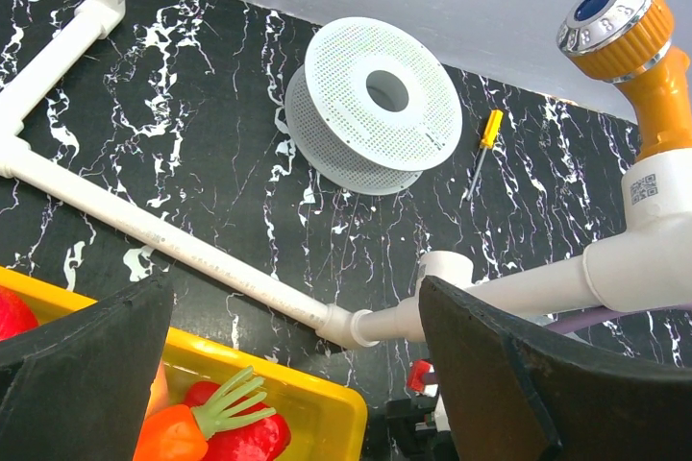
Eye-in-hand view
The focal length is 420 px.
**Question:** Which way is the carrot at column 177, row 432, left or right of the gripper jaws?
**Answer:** Left.

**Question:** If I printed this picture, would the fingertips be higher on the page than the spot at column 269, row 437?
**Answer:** Yes.

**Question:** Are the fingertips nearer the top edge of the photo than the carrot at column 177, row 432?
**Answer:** Yes.

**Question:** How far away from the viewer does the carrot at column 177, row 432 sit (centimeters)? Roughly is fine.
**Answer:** Roughly 26cm.

